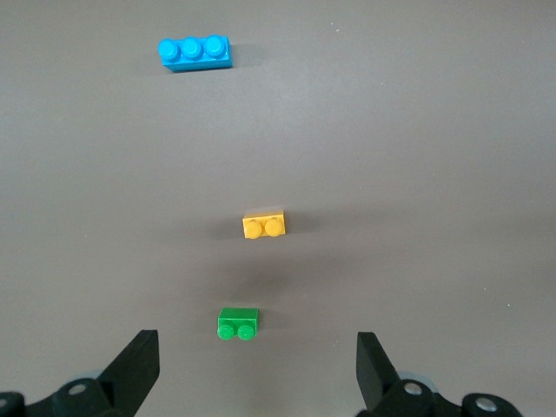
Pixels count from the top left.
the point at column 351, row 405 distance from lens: 62.0 centimeters
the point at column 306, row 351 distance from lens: 59.7 centimeters
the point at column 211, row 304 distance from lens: 57.9 centimeters
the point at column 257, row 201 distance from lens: 54.3 centimeters
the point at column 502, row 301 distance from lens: 57.6 centimeters
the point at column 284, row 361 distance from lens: 60.1 centimeters
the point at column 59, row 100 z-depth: 51.2 centimeters
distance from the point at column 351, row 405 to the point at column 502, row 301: 32.7 centimeters
